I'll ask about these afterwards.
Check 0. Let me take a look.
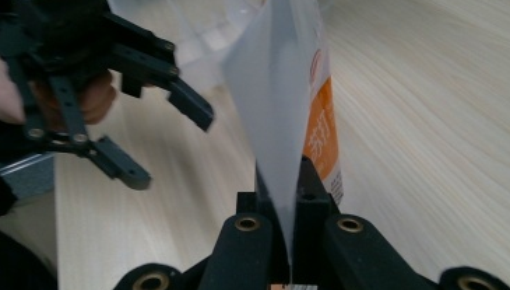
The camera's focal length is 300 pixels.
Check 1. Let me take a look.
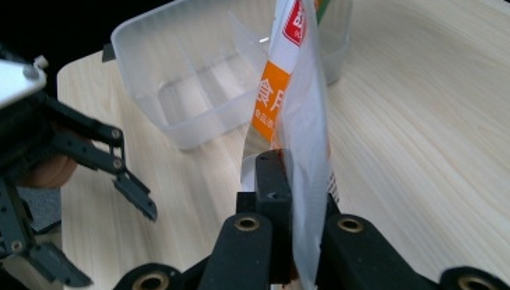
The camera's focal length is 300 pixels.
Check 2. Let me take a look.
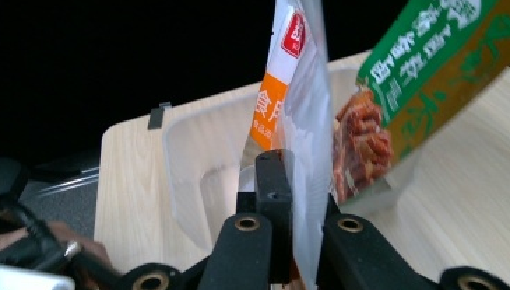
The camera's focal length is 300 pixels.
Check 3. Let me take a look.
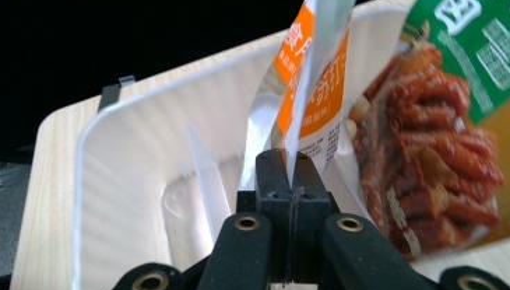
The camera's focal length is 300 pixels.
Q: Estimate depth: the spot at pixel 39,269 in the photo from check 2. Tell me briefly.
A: I'd say 17.3 cm.
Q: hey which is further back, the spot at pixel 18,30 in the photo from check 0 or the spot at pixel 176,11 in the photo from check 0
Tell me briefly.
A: Probably the spot at pixel 176,11 in the photo from check 0.
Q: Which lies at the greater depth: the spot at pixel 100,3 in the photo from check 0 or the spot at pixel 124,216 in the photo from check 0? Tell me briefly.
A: The spot at pixel 124,216 in the photo from check 0 is more distant.
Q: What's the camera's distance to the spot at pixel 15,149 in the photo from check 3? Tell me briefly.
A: The spot at pixel 15,149 in the photo from check 3 sits about 99.9 cm away.
